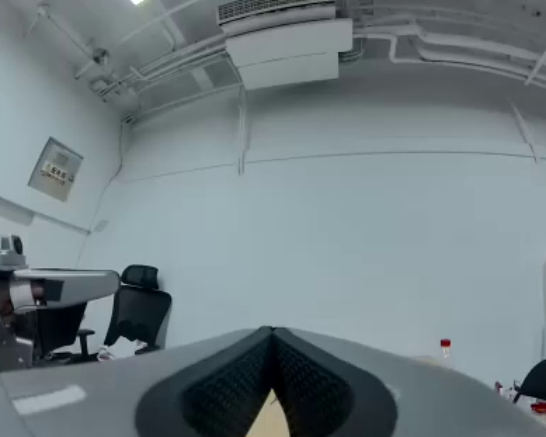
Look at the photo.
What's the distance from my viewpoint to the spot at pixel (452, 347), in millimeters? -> about 866 millimeters
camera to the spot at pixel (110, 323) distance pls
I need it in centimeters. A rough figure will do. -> about 129 centimeters
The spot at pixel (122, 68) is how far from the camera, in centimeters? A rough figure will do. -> about 169 centimeters
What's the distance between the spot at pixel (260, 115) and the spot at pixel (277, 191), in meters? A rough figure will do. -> about 0.83 meters
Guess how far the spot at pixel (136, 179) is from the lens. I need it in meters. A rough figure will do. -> about 2.09 meters
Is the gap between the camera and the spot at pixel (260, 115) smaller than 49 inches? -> no
